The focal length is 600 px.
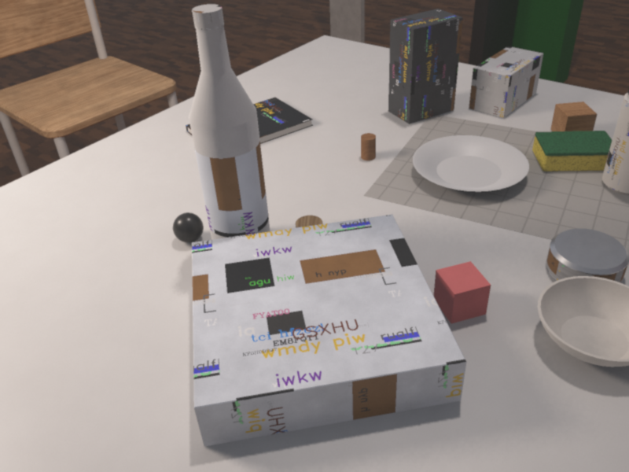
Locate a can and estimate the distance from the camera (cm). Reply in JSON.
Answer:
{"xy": [586, 255], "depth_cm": 68.0}

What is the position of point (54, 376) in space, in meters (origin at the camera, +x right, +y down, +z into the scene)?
(-0.268, 0.145, 0.620)

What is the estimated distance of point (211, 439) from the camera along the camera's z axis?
0.538 meters

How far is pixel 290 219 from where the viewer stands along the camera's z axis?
2.721 feet

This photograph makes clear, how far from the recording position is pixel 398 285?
2.043 feet

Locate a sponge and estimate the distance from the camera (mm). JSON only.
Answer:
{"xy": [571, 150], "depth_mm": 878}

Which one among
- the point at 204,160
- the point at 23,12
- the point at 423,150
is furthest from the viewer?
the point at 23,12

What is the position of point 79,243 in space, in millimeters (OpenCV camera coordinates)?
(-317, 10, 808)

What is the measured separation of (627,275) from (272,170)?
0.515 metres

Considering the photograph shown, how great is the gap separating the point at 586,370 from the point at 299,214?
412 millimetres

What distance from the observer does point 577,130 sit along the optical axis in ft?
3.128

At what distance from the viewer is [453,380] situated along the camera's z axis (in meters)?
0.549

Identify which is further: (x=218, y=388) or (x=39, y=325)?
(x=39, y=325)

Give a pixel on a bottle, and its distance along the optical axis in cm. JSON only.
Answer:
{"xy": [226, 137], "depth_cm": 65.2}

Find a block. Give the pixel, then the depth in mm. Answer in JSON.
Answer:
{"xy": [573, 117], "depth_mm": 939}

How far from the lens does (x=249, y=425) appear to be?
1.759 ft

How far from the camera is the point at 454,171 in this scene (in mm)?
902

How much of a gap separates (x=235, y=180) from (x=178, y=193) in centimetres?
24.0

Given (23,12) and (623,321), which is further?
(23,12)

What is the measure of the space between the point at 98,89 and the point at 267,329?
4.921ft

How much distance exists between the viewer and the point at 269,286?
632 millimetres
